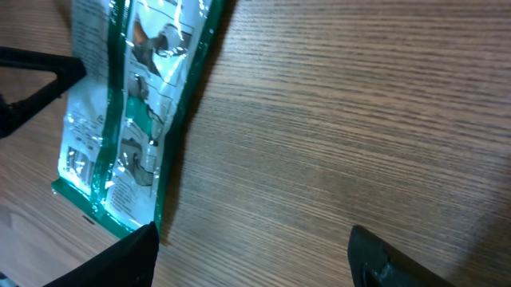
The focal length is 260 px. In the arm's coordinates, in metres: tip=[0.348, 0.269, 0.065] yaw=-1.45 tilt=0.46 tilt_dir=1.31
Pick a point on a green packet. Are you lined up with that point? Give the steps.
Green packet: at (142, 39)
Spot straight below the gripper: (304, 170)
Offset right in the image ≈ -0.116 m
Offset up in the image ≈ 0.081 m
Image right, in the arm's axes = (cos(yaw), sin(yaw)) = (cos(-1.45), sin(-1.45)) = (0.121, -0.993)
Image up, in the arm's axes = (-sin(yaw), cos(yaw)) = (0.993, 0.121)
Move = offset right × image right + offset up × image up = -0.116 × (0.121, -0.993) + 0.081 × (0.993, 0.121) = (0.066, 0.125) m
Goal = tip + move = (0.348, 0.269) + (0.066, 0.125) = (0.414, 0.394) m
Length of the move = √(0.066² + 0.125²) = 0.141 m
Lined up (within 0.02 m)? 0.141 ≥ 0.02, so no
